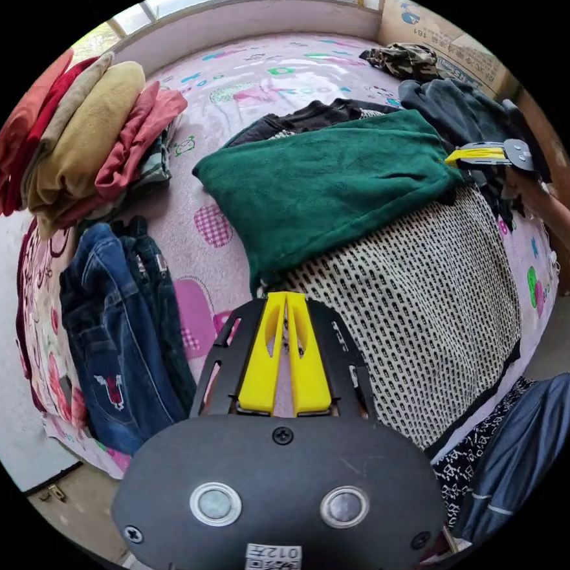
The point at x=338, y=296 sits 0.221m from the camera.
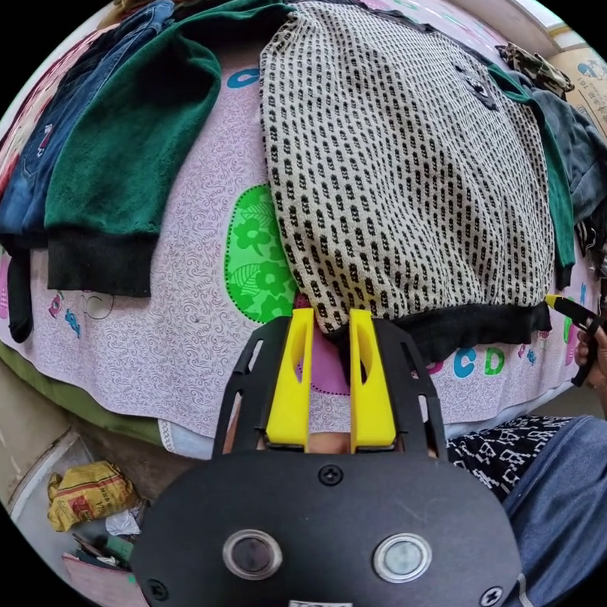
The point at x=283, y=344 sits 0.096m from the camera.
